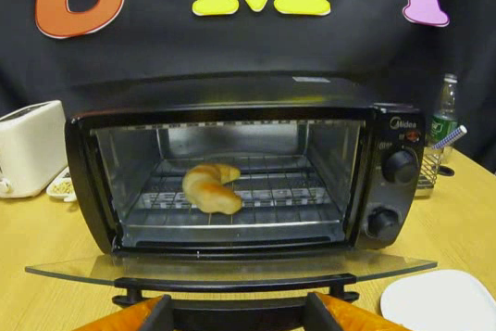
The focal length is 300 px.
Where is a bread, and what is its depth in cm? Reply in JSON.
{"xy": [212, 186], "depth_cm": 30.5}
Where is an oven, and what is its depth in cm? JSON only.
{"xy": [248, 171], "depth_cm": 41.3}
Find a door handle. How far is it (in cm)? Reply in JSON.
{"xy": [234, 288], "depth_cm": 14.0}
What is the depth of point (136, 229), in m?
0.297
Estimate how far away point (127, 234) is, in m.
0.294
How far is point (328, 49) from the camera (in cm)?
60.8
